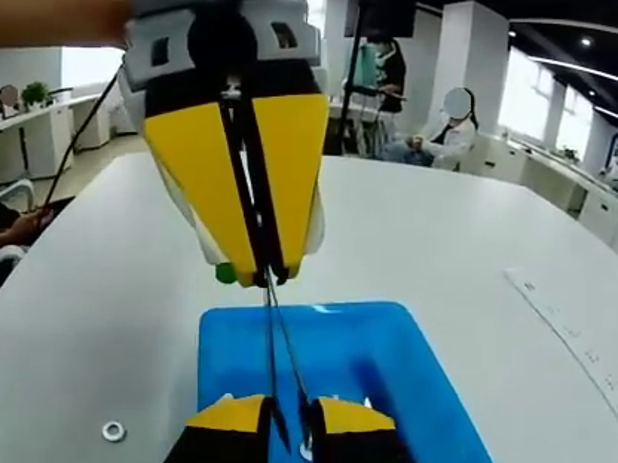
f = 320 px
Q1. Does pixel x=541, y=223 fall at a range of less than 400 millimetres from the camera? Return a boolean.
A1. false

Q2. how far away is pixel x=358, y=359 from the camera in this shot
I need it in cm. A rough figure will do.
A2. 20 centimetres

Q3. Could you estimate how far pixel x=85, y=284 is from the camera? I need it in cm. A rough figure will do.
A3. 23 centimetres

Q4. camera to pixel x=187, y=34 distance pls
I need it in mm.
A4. 98 millimetres

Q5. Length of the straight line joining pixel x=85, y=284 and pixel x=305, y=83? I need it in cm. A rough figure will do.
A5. 26 centimetres

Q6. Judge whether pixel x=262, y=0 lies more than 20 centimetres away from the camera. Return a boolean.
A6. false

